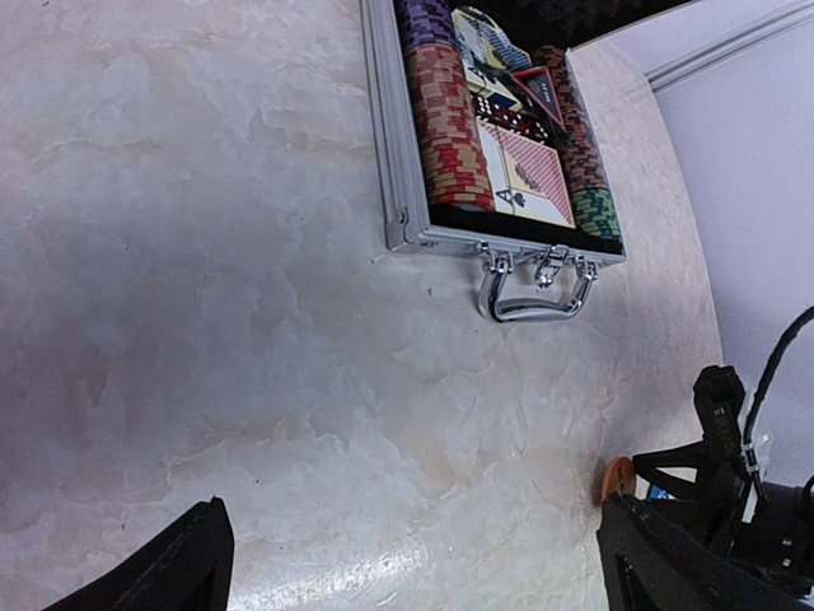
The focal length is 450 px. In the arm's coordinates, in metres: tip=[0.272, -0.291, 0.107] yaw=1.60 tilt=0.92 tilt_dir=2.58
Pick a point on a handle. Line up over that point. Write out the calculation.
Handle: pixel (529, 308)
Where the gripper would land: (271, 482)
Error right in the picture ≈ 0.157 m
Error up in the picture ≈ 0.094 m
Picture right, in the arm's axes = (cos(yaw), sin(yaw)) = (cos(1.60), sin(1.60)) = (-0.029, 1.000)
Picture up, in the arm's axes = (-sin(yaw), cos(yaw)) = (-1.000, -0.029)
Move = error right × picture right + error up × picture up = 0.157 × (-0.029, 1.000) + 0.094 × (-1.000, -0.029) = (-0.099, 0.154) m
Target = tip + move = (0.272, -0.291) + (-0.099, 0.154) = (0.173, -0.137) m
Length of the move = √((-0.099)² + 0.154²) = 0.183 m
Lined up already (within 0.02 m)? 0.183 ≥ 0.02, so no
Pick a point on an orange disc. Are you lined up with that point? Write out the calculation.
Orange disc: pixel (620, 474)
Where the gripper would land: (271, 482)
Error right in the picture ≈ 0.268 m
Error up in the picture ≈ -0.024 m
Picture right, in the arm's axes = (cos(yaw), sin(yaw)) = (cos(1.60), sin(1.60)) = (-0.029, 1.000)
Picture up, in the arm's axes = (-sin(yaw), cos(yaw)) = (-1.000, -0.029)
Move = error right × picture right + error up × picture up = 0.268 × (-0.029, 1.000) + (-0.024) × (-1.000, -0.029) = (0.016, 0.269) m
Target = tip + move = (0.272, -0.291) + (0.016, 0.269) = (0.288, -0.022) m
Length of the move = √(0.016² + 0.269²) = 0.269 m
Lined up (within 0.02 m)? 0.269 ≥ 0.02, so no
